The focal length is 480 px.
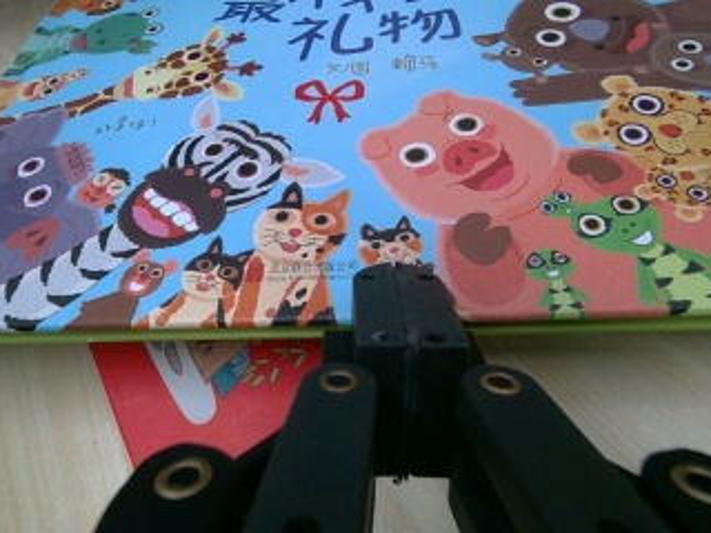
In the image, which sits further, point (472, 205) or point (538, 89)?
point (538, 89)

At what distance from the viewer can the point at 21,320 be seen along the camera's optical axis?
106 mm

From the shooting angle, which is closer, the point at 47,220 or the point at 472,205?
the point at 472,205

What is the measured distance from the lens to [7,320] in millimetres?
107

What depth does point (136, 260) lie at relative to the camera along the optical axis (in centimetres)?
11.1

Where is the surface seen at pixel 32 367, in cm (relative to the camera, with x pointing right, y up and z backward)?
(-10.3, -3.2, -15.1)

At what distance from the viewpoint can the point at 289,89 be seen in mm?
155

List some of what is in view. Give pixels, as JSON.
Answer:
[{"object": "red book", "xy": [196, 389]}]

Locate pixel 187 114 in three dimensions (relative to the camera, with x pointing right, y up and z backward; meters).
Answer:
(-0.055, 0.050, -0.157)

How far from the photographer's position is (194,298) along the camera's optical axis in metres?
0.102

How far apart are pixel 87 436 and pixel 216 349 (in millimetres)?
44

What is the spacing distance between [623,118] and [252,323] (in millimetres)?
105

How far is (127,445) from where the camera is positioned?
0.132 meters

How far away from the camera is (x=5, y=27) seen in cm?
28.7

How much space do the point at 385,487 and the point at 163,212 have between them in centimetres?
8.6

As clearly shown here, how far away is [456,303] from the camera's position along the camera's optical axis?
0.096 metres

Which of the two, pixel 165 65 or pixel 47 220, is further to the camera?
pixel 165 65
